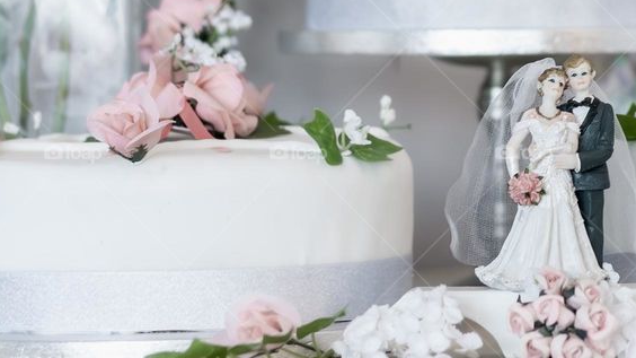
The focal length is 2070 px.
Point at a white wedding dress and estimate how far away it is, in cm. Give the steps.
Pixel: (548, 217)
Edges: (521, 289), (559, 113)
Size in pixels = √((559 − 521)² + (289 − 113)²) = 180 px
Actual size ≈ 8.5 cm
Depth = focal length × actual size ÷ size in pixels = 2070 × 8.5 ÷ 180 = 97.8 cm
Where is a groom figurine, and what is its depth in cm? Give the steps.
Pixel: (589, 148)
Edges: (582, 58), (600, 263)
Size in pixels = √((600 − 582)² + (263 − 58)²) = 206 px
Actual size ≈ 9.9 cm
Depth = focal length × actual size ÷ size in pixels = 2070 × 9.9 ÷ 206 = 99.5 cm
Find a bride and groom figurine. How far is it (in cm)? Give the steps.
Pixel: (551, 179)
Edges: (513, 289), (579, 57)
Size in pixels = √((579 − 513)² + (289 − 57)²) = 241 px
Actual size ≈ 11.6 cm
Depth = focal length × actual size ÷ size in pixels = 2070 × 11.6 ÷ 241 = 99.6 cm
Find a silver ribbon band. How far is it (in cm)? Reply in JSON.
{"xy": [496, 2], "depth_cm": 114.0}
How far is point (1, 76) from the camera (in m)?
1.183
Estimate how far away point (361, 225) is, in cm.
100.7
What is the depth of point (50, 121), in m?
1.190
